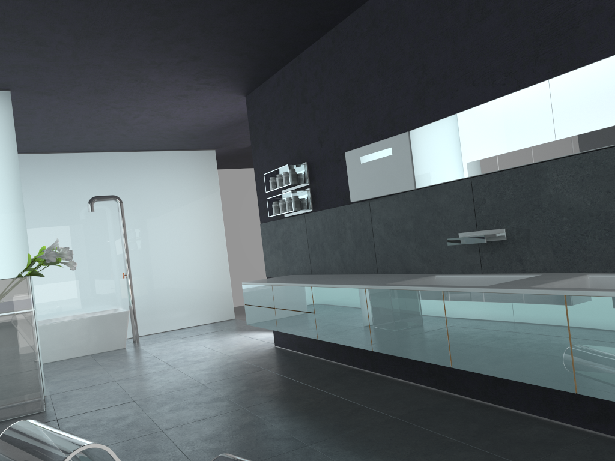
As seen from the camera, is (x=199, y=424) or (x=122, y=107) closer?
(x=199, y=424)

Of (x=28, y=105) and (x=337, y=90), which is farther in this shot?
(x=28, y=105)

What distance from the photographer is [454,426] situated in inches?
157

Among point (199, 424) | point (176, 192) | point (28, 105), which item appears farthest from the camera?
point (176, 192)

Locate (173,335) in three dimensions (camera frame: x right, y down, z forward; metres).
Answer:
(-2.62, 1.83, 10.43)

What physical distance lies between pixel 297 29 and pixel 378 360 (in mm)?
3660

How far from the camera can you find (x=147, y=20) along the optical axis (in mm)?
5095

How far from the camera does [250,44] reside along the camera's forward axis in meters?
5.98

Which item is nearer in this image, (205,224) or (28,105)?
(28,105)

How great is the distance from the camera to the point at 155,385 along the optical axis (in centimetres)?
644

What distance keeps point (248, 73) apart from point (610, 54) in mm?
4680

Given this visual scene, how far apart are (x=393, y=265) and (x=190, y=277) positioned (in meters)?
6.96

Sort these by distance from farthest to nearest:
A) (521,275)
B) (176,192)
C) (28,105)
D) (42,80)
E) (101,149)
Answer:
(176,192), (101,149), (28,105), (42,80), (521,275)

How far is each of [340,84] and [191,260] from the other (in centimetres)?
662

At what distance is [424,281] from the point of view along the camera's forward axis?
15.0 ft

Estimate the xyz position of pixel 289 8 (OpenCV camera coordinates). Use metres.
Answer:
(-0.18, -2.28, 5.20)

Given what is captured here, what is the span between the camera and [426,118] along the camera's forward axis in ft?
15.4

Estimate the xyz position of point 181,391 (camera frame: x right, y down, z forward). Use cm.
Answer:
(-143, 168, 601)

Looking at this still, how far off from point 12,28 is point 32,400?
3.80m

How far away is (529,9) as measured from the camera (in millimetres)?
3689

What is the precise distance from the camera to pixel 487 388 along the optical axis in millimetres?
4390

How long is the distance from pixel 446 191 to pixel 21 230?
5087mm

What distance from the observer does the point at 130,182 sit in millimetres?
10878
